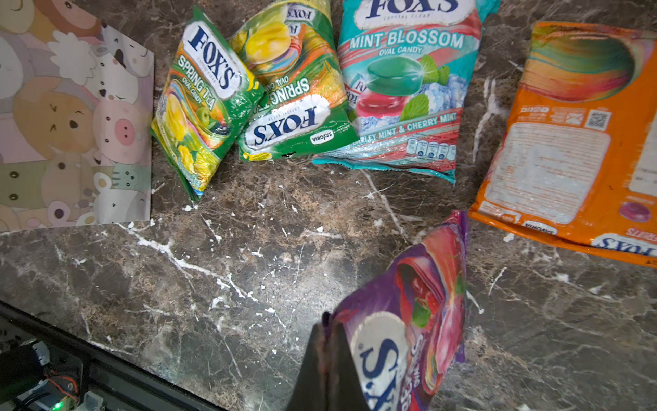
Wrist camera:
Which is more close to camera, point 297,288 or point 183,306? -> point 297,288
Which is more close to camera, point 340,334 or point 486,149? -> point 340,334
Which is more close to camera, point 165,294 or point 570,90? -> point 570,90
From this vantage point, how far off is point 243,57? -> 229 millimeters
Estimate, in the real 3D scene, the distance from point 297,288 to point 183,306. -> 163 millimeters
